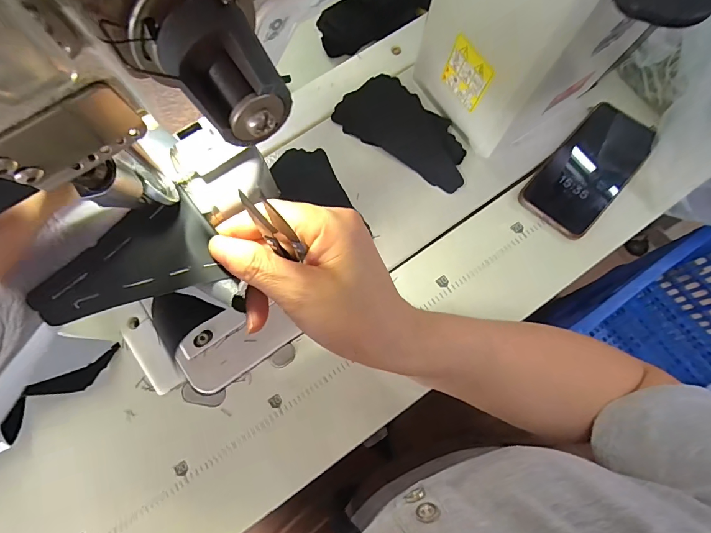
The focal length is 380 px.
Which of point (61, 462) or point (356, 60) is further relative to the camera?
point (356, 60)

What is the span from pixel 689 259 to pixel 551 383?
2.260 feet

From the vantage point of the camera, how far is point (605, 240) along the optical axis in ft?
1.256

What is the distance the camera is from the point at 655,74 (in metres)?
0.419

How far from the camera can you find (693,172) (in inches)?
15.48

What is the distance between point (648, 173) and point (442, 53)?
25.0 cm

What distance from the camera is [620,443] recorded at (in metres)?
0.248

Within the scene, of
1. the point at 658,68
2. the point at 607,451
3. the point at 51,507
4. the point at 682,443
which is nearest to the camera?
the point at 682,443

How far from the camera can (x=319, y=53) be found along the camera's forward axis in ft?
1.566

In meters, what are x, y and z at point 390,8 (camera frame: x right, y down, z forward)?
(0.042, -0.312, 0.461)

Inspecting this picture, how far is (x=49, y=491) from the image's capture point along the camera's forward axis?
0.341 m

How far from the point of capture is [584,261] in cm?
38.5

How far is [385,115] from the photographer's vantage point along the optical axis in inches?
16.41

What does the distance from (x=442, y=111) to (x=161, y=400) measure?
1.359 feet

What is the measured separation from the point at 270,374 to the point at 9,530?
0.256 m

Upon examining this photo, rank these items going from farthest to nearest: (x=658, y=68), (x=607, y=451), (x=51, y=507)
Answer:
1. (x=658, y=68)
2. (x=51, y=507)
3. (x=607, y=451)

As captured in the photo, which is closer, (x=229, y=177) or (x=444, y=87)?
(x=229, y=177)

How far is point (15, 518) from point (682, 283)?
1.076 m

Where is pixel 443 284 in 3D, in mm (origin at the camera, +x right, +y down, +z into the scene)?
(89, 19, 387)

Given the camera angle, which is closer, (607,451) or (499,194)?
(607,451)

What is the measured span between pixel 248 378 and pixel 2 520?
0.239m

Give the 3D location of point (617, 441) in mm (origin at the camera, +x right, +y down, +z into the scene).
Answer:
(172, 115, 251)

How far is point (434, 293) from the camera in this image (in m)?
0.383
